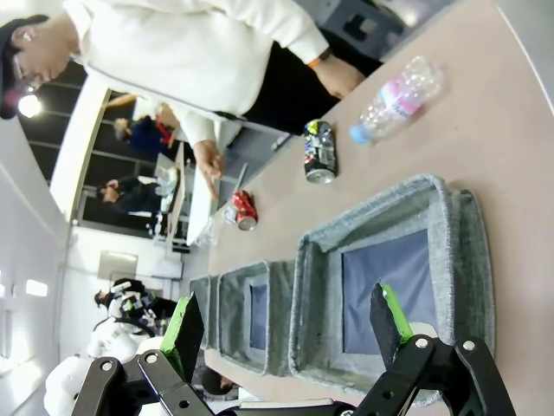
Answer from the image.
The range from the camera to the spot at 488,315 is 0.26 meters.
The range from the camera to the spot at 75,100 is 4.17 meters.
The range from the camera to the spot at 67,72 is 4.03 meters.
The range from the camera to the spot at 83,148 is 4.33 meters.
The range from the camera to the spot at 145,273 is 5.12 meters.
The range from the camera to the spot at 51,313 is 3.93 meters.
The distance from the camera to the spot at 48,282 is 3.85 meters.
